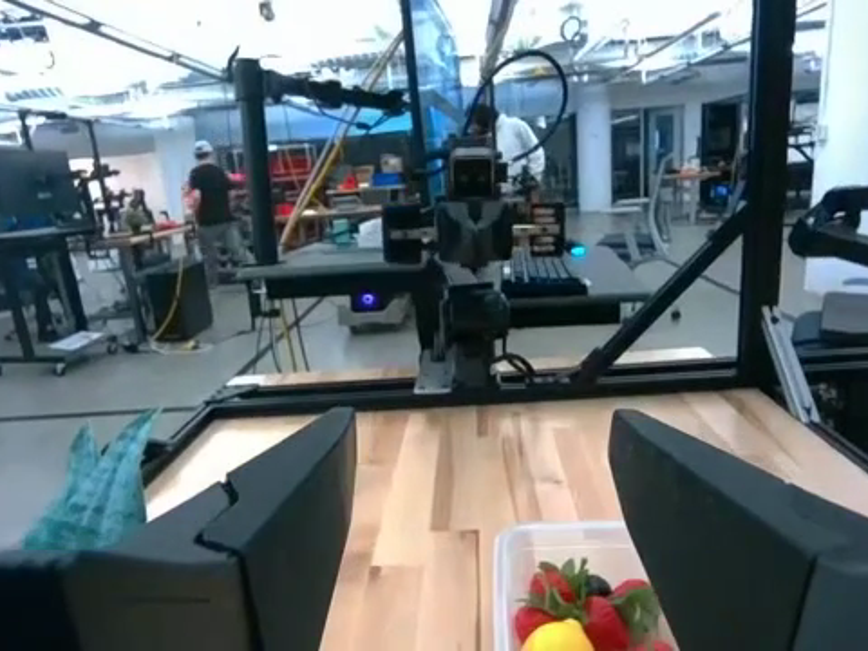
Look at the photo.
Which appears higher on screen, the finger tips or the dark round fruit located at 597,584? the finger tips
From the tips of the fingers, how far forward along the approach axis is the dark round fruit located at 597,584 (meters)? 0.230 m
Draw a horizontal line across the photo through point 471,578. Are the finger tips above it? yes
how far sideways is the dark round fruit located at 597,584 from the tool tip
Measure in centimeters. right by 10.6 cm
